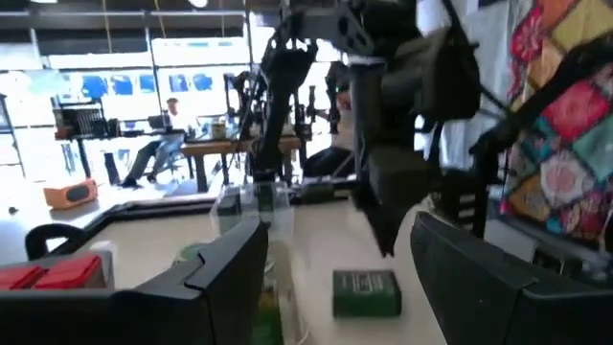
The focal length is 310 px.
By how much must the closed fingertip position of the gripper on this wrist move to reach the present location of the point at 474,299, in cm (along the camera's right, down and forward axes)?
(2.8, 0.9, -3.9)

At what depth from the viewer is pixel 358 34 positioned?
0.991 feet

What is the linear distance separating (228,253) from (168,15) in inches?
142.71

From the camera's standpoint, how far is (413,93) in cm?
26.7

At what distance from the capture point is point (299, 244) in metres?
0.513

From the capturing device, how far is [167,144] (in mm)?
2608

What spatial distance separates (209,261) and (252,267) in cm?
1.7

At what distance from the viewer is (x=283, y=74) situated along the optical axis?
1.779ft

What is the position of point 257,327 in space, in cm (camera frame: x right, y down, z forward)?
(-4.8, 13.8, 28.4)

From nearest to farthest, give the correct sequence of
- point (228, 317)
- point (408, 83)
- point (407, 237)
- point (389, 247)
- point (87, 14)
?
1. point (228, 317)
2. point (408, 83)
3. point (389, 247)
4. point (407, 237)
5. point (87, 14)

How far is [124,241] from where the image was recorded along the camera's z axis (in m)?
0.549

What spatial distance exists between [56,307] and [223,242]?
46 mm

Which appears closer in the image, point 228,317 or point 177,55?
point 228,317

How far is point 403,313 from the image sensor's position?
1.142ft

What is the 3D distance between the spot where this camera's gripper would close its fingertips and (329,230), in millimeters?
459

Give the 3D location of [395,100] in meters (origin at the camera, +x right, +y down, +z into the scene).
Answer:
(0.080, -0.072, 0.289)

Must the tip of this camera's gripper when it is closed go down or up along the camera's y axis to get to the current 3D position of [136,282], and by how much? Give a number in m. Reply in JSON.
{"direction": "down", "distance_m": 0.125}

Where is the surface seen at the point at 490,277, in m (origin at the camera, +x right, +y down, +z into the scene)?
(0.038, 0.021, 0.065)

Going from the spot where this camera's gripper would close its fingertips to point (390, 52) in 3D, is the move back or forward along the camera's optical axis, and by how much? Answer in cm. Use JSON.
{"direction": "forward", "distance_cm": 17.4}

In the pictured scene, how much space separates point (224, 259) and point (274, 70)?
1.650 feet

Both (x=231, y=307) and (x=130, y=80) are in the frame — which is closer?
(x=231, y=307)

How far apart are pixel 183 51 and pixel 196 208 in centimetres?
294.3

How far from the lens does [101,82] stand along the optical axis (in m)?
3.074

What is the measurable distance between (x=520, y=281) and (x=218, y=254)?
0.064 m

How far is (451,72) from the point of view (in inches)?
9.58

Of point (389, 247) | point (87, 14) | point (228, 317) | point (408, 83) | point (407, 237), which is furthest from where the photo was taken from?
point (87, 14)

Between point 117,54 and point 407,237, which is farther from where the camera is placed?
point 117,54
